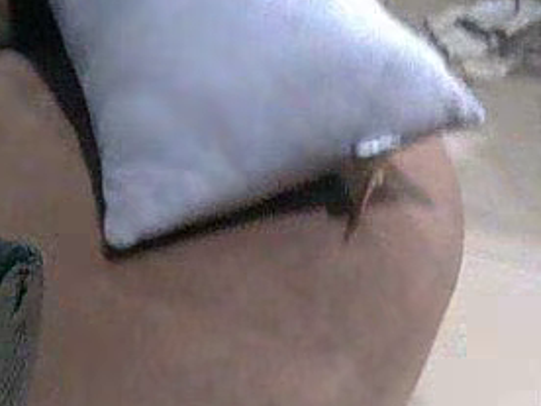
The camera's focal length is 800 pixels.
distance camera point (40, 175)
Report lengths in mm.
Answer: It's roughly 608 mm from the lens.
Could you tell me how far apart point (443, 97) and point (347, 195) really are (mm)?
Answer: ~114 mm
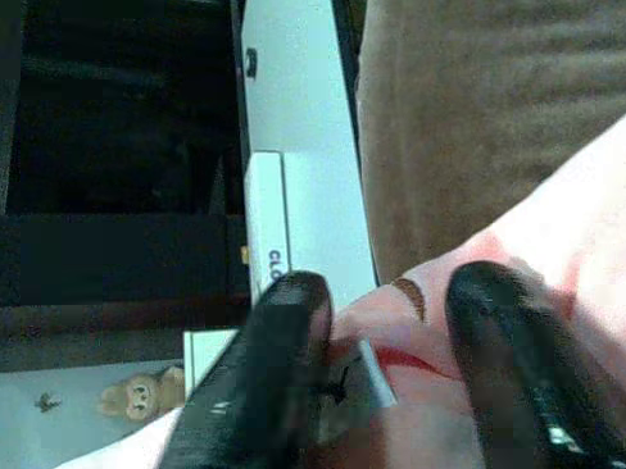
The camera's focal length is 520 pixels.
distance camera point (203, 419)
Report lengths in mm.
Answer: It's roughly 62 mm from the lens.
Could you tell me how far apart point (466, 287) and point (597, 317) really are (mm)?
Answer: ~22 mm
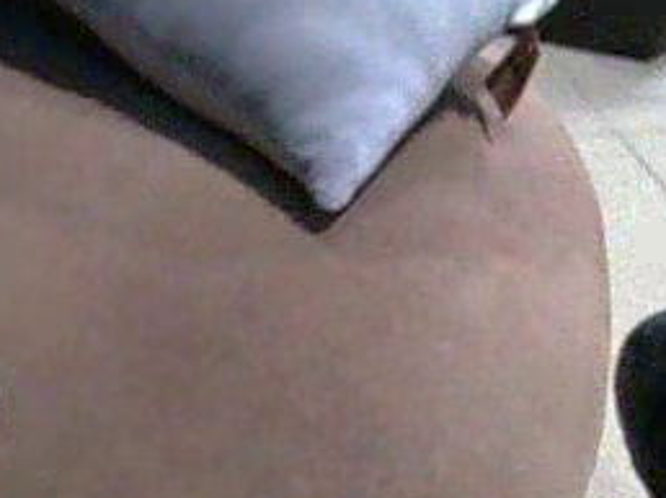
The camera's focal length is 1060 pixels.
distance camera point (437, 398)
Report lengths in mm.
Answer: It's roughly 494 mm from the lens.
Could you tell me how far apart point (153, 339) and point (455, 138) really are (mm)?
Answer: ~255 mm
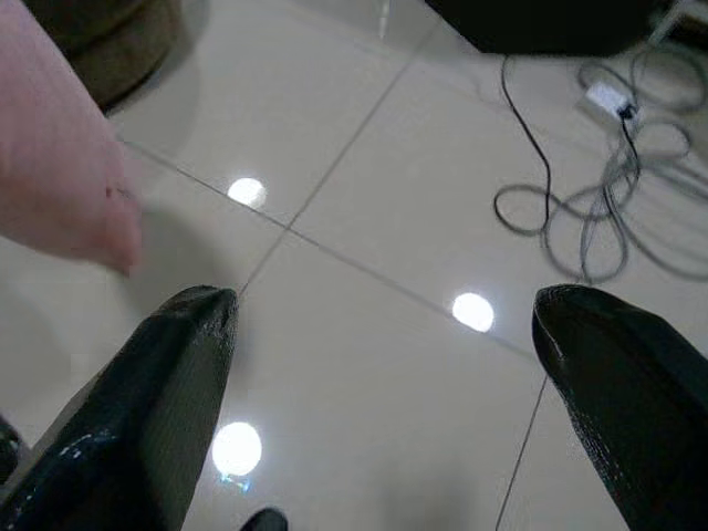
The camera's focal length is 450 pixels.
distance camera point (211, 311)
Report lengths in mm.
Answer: It's roughly 84 mm from the lens.
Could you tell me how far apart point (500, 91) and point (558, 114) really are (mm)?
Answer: ~148 mm
